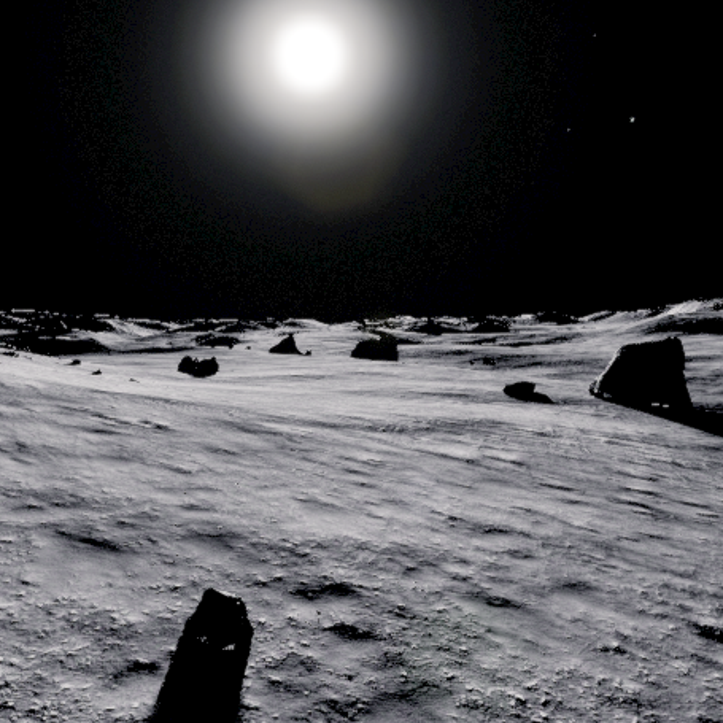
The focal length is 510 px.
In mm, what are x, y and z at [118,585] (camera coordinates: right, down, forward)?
(-3013, 2838, 6384)

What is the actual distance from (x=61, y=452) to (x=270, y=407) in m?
12.3

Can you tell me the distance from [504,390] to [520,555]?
3659 cm

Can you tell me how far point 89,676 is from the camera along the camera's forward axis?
15.9 feet

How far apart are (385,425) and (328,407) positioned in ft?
17.9

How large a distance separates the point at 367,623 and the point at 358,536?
251cm

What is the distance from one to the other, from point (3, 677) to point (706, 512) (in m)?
15.4

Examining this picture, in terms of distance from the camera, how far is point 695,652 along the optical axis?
6443 millimetres

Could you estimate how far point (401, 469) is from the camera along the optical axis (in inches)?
537

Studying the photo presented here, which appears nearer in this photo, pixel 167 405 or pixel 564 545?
pixel 564 545

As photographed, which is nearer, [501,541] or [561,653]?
[561,653]

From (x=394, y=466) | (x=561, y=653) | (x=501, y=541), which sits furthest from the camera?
(x=394, y=466)

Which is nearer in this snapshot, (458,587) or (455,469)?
(458,587)

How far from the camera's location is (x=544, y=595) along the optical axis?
754 centimetres

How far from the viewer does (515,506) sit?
461 inches

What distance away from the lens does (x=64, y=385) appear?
1941 cm

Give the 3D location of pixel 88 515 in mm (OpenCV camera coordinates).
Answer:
(-4243, 2468, 8125)

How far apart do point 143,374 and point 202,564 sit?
148 ft

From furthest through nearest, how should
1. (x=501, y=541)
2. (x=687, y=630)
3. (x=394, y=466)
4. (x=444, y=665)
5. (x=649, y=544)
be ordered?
(x=394, y=466), (x=649, y=544), (x=501, y=541), (x=687, y=630), (x=444, y=665)

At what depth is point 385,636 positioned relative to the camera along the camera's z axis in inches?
240

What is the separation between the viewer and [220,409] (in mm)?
19586

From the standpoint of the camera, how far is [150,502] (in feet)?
29.6

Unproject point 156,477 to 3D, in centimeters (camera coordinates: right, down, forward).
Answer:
(-405, 238, 1032)
